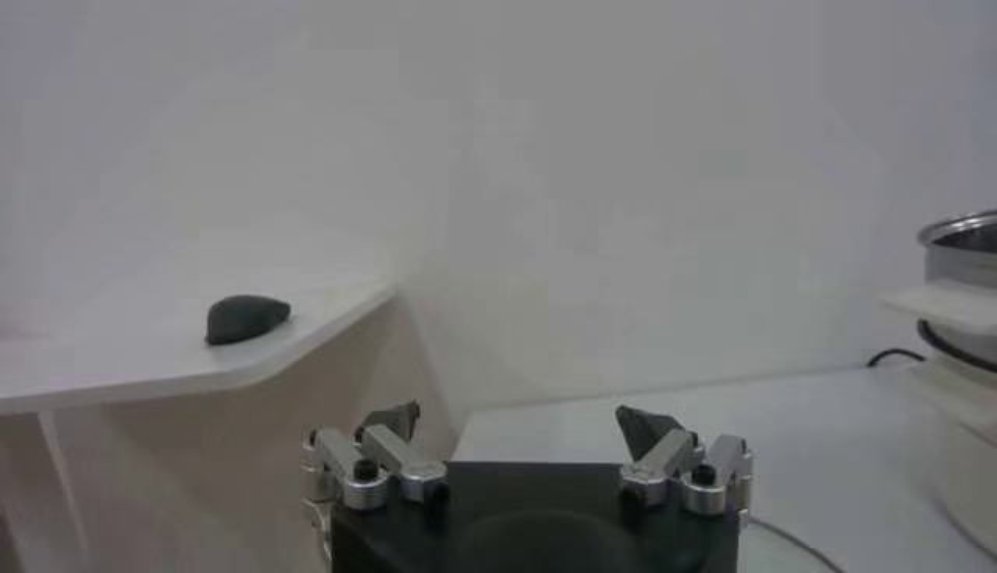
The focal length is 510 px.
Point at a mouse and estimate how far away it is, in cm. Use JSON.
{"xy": [243, 315], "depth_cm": 49.9}
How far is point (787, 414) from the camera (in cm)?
59.5
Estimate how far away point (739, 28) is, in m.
0.609
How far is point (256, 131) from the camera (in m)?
0.685
